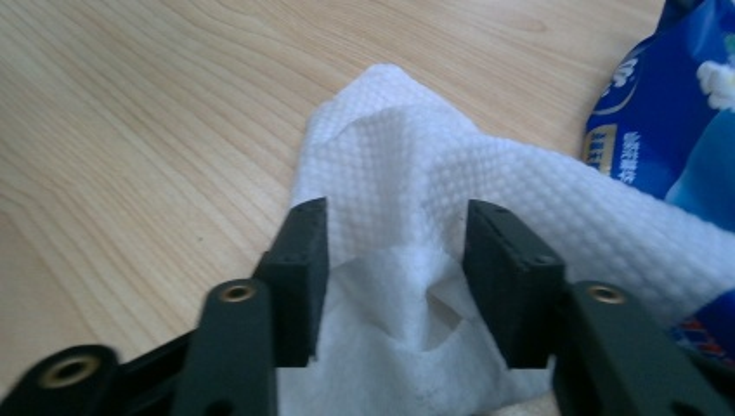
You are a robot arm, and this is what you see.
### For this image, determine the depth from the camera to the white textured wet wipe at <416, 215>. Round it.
10 centimeters

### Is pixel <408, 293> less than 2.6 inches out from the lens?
no

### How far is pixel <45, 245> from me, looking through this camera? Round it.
11 centimeters

